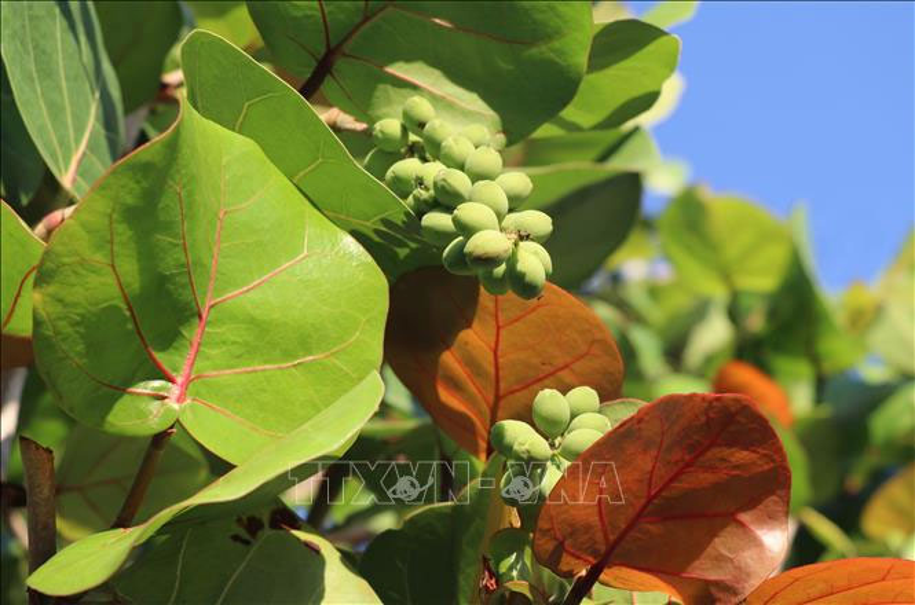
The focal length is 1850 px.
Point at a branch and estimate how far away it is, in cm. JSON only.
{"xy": [39, 501], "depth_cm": 65.0}
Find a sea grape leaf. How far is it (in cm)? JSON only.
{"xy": [205, 297], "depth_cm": 66.2}
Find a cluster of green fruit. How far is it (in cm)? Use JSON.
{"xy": [464, 198], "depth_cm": 65.7}
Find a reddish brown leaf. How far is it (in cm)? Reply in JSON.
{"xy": [493, 351], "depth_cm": 71.3}
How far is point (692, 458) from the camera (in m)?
0.609
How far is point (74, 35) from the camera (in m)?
0.824
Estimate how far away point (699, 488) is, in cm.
61.5
